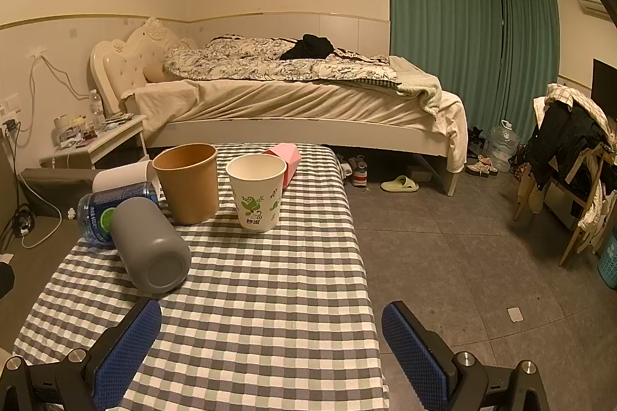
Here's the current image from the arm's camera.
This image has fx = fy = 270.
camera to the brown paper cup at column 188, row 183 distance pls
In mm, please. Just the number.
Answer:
311
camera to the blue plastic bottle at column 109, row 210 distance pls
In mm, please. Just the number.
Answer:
288
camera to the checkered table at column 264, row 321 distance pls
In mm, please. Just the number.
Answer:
230
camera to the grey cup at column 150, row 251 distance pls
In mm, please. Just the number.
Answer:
224
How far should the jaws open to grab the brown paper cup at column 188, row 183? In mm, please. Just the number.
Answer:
72
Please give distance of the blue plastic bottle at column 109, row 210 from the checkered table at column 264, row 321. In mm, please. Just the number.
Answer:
231
